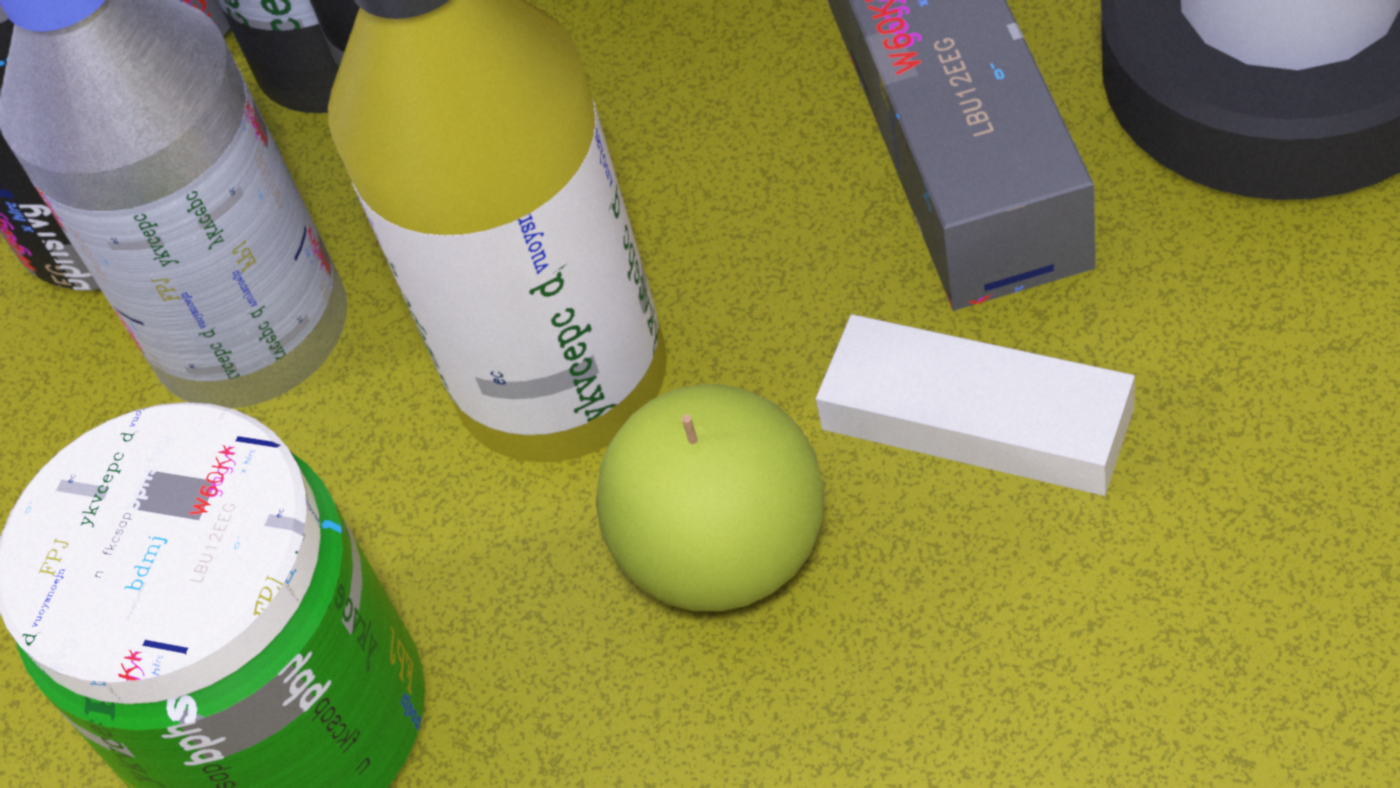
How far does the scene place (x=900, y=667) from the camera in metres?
0.572

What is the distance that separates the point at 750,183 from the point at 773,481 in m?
0.151

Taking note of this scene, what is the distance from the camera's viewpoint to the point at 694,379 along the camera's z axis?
0.636 metres

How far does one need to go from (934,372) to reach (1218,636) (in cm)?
10.7

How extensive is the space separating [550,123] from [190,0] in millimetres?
245

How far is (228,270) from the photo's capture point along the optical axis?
2.003 ft

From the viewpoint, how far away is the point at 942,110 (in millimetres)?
626

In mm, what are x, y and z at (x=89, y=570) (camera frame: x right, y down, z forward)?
(-144, 42, 506)

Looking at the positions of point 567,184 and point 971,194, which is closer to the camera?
point 567,184

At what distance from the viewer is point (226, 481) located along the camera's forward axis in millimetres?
515

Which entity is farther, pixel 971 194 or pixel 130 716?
pixel 971 194

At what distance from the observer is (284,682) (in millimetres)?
509

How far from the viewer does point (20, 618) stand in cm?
50.2

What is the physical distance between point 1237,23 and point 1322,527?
148mm

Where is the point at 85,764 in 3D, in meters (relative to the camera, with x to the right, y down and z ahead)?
(-0.170, 0.102, 0.595)

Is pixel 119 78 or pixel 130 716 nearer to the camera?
pixel 130 716

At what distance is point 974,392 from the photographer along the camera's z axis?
59.8 centimetres

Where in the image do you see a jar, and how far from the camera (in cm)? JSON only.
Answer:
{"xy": [207, 610], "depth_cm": 49.5}
